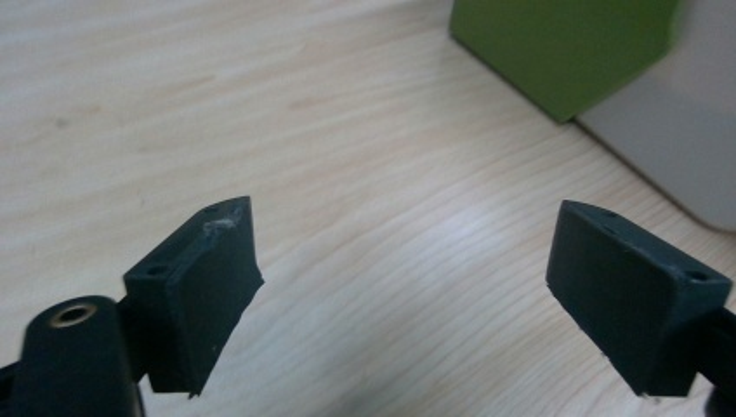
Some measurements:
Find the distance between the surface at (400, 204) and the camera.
The depth is 197 mm.
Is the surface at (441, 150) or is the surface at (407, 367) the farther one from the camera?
The surface at (441, 150) is deeper.
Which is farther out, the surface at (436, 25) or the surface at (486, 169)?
The more distant is the surface at (436, 25).
